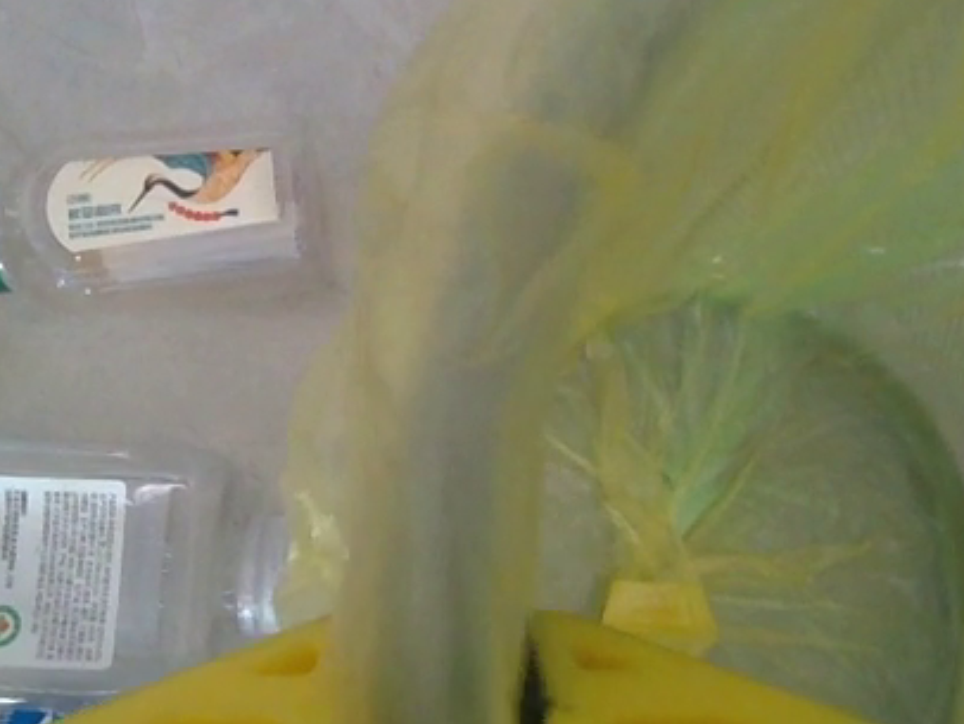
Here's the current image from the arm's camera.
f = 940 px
The forward offset of the white label at <17, 568> from the gripper's fingertips along the approach axis is 16.2 cm.
The white label at <17, 568> is positioned to the gripper's left.
